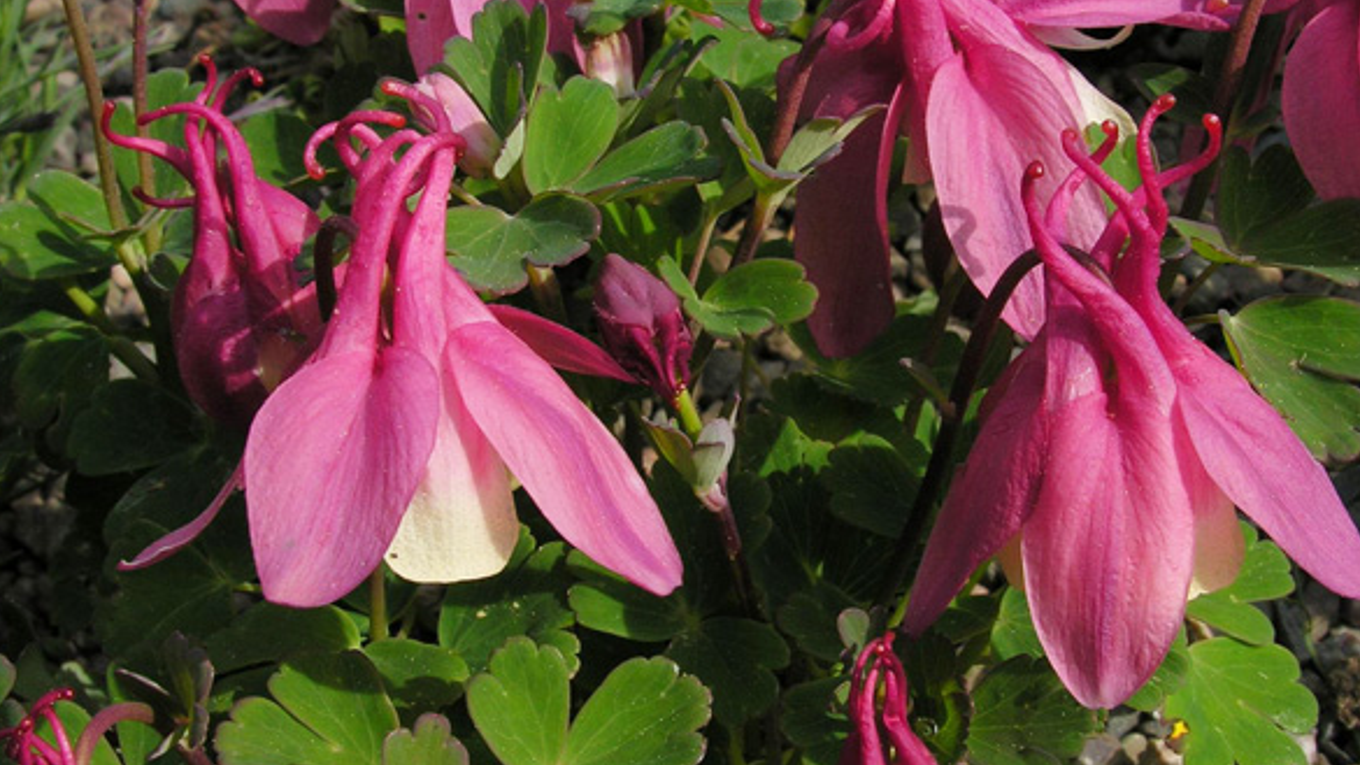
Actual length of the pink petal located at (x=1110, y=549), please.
22 mm.

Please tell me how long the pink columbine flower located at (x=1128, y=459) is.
40 mm.

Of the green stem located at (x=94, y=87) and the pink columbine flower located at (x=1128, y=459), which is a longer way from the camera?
The green stem.

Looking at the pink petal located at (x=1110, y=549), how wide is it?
12 mm.

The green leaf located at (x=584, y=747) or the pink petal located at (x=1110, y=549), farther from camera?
The green leaf.

